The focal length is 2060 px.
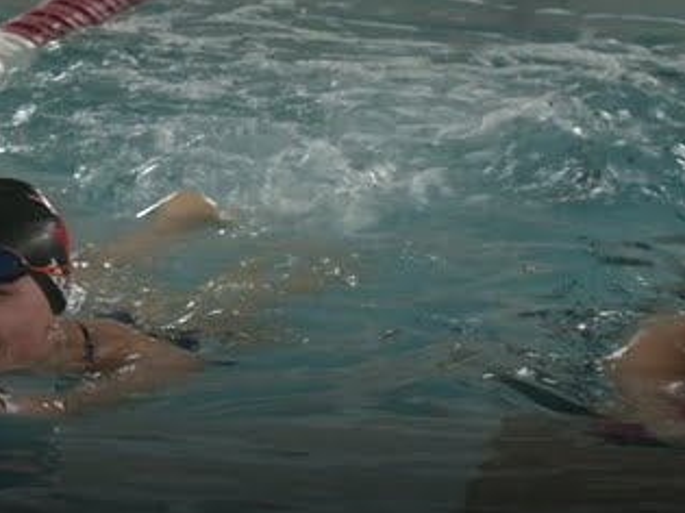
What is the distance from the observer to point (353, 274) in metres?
5.99

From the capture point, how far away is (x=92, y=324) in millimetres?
5169

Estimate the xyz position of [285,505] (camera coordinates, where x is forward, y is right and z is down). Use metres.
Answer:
(4.16, -0.11, 0.50)

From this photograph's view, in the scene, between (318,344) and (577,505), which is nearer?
(577,505)

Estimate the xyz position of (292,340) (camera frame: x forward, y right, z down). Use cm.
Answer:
(539, -13, 22)

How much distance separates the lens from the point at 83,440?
4540 millimetres

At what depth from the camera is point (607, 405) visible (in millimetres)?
4875

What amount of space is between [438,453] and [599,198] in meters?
2.42

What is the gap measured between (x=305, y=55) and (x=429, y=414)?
4045 mm

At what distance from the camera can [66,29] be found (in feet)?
28.7

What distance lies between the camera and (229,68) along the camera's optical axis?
27.5 feet

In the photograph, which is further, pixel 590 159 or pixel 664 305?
pixel 590 159

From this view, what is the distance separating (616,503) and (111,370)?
1.39 m

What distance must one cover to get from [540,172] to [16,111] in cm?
199

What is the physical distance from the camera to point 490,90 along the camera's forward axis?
8.05 metres

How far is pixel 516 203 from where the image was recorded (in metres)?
6.74

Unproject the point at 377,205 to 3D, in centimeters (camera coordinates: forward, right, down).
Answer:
(668, 11, -17)

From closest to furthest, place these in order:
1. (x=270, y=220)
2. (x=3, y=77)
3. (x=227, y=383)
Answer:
(x=227, y=383) < (x=270, y=220) < (x=3, y=77)

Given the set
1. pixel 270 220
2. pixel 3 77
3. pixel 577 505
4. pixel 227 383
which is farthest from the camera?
pixel 3 77

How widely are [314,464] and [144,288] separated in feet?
5.22

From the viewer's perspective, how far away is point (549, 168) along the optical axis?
23.2 ft

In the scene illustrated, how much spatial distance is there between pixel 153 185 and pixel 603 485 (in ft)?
9.77
